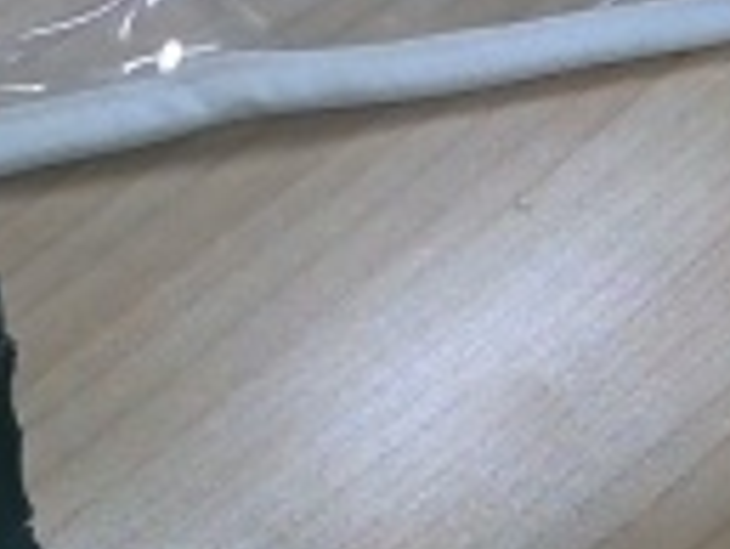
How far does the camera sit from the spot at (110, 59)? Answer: 18.3 cm
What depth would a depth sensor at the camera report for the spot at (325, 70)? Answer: 17.7 cm
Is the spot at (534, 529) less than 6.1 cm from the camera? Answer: no
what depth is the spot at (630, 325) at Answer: 16.5 cm
